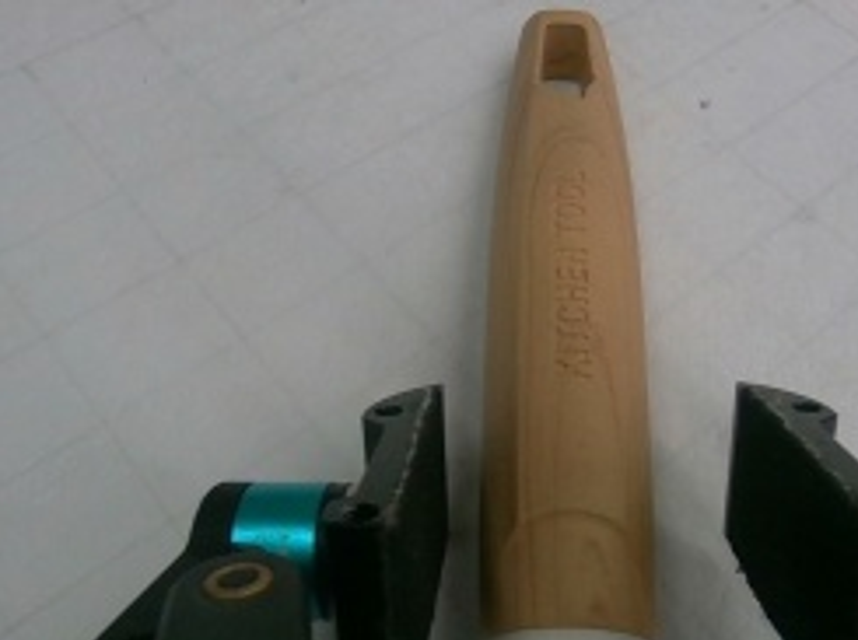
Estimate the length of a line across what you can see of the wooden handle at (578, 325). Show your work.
True size ≈ 2.3 cm
Opposite edges: (489, 328), (643, 324)
Size in pixels = √((643 - 489)² + (328 - 324)²) = 154 px
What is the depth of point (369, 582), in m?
0.07
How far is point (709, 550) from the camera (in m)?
0.11
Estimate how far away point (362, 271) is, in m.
0.13
